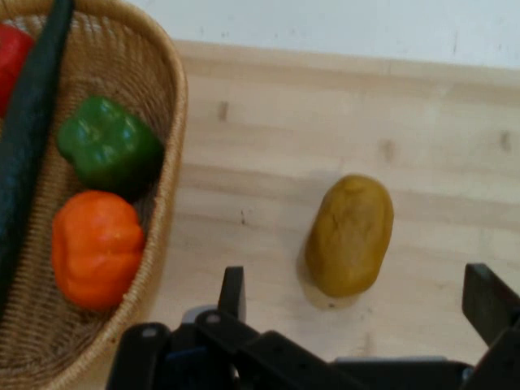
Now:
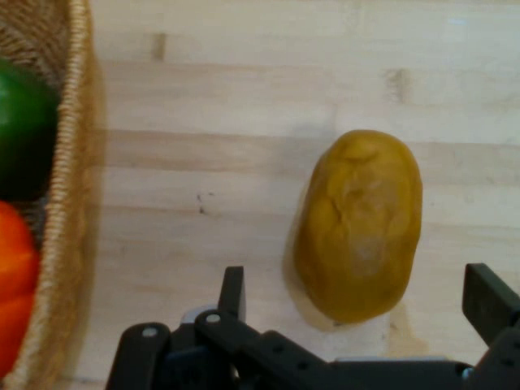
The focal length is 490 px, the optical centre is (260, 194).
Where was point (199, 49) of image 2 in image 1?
[250, 115]
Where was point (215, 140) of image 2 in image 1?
[256, 176]
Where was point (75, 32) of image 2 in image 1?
[180, 99]
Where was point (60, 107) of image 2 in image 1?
[168, 143]
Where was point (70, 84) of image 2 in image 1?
[174, 129]
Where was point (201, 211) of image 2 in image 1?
[242, 222]
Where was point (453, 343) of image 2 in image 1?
[411, 326]
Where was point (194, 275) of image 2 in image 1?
[234, 265]
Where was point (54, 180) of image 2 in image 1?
[162, 185]
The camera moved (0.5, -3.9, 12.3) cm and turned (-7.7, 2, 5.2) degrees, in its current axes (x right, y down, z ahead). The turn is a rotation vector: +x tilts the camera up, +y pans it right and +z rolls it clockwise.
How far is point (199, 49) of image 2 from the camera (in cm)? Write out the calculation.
Match in image 1: (250, 115)
Lens distortion: small
Corrected for the turn = (250, 115) rotated by (7.7, -2, -5.2) degrees = (222, 47)
Disparity in x = 222 − 199 = 23 px
Pixels from centre = 222 − 260 = -38 px
Depth = (focal length × move right − pixels from centre × move ahead) ÷ disparity = (490 × 0.5 − (-38) × 12.3) ÷ 23 = (245 − (-467.4)) ÷ 23 = 712.4 ÷ 23 = 31.0 cm
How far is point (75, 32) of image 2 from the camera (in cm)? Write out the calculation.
Match in image 1: (180, 99)
Lens distortion: small
Corrected for the turn = (180, 99) rotated by (7.7, -2, -5.2) degrees = (147, 37)
Disparity in x = 147 − 75 = 72 px
Pixels from centre = 147 − 260 = -113 px
Depth = (focal length × move right − pixels from centre × move ahead) ÷ disparity = (490 × 0.5 − (-113) × 12.3) ÷ 72 = (245 − (-1389.9)) ÷ 72 = 1634.9 ÷ 72 = 22.7 cm
